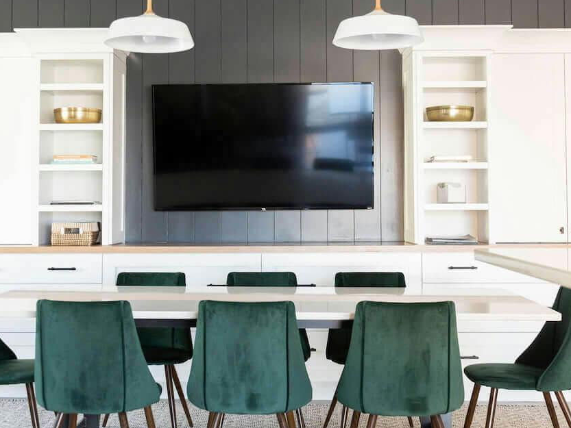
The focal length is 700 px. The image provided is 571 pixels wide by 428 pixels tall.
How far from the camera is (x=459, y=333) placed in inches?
164

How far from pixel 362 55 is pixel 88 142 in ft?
6.30

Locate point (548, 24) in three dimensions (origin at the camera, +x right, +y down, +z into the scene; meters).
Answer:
(1.74, -1.26, 4.65)

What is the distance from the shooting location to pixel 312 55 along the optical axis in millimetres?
4661

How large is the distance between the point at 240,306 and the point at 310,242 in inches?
84.7

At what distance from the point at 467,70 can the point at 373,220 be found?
3.85 ft

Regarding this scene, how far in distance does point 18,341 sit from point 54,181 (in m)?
1.10

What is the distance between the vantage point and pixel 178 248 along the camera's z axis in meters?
4.15

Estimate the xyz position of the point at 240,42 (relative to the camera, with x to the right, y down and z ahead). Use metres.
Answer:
(-0.30, -1.16, 4.67)

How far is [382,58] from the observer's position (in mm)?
4671

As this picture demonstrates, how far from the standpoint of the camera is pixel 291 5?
467cm

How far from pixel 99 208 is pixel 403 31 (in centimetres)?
239

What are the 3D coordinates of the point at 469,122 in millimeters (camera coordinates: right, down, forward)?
(1142, -570, 4355)

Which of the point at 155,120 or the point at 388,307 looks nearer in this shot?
the point at 388,307

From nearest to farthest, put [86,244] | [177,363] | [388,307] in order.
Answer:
[388,307], [177,363], [86,244]

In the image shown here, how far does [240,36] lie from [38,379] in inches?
111

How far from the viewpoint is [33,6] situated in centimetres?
469

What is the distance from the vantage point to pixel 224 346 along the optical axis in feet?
8.28

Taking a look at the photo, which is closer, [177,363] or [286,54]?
[177,363]

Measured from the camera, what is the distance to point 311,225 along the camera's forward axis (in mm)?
4663

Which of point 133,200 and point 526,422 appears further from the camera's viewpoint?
point 133,200

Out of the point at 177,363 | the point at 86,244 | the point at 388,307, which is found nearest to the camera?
the point at 388,307

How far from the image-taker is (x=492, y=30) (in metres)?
4.24
